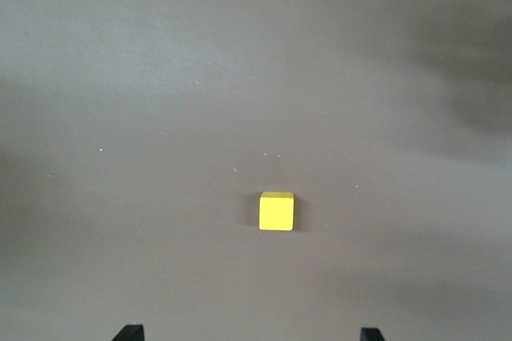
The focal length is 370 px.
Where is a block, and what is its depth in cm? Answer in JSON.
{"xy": [276, 212], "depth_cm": 54.3}
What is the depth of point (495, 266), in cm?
59.2
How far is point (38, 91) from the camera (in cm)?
57.6
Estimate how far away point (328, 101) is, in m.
0.555
